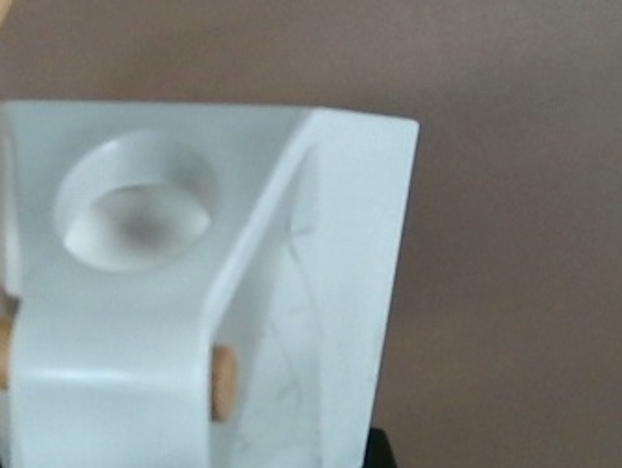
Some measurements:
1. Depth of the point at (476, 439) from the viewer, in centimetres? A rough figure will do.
43 centimetres
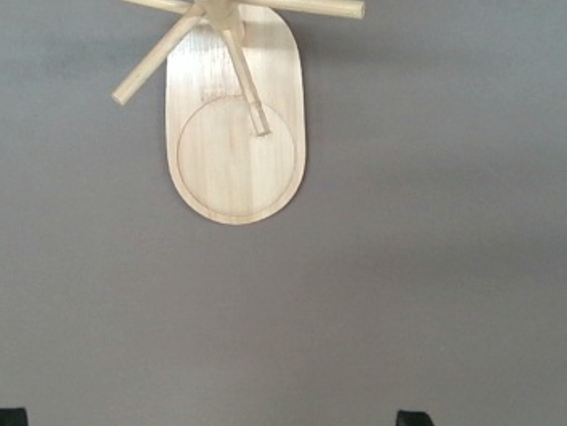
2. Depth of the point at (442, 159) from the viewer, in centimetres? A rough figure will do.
64 centimetres
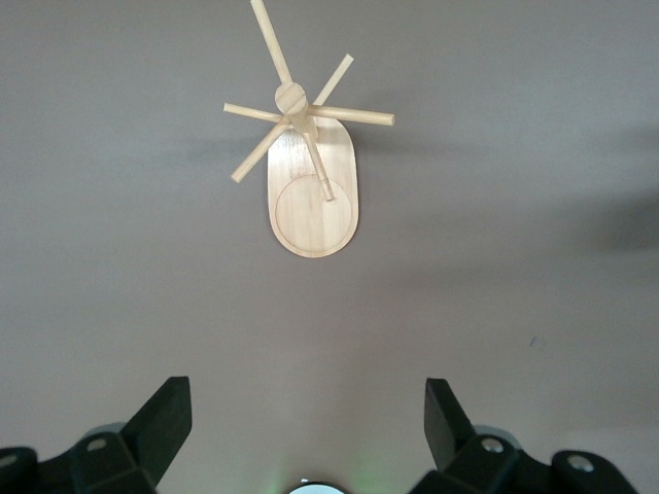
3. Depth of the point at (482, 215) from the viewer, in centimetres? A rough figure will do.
63 centimetres
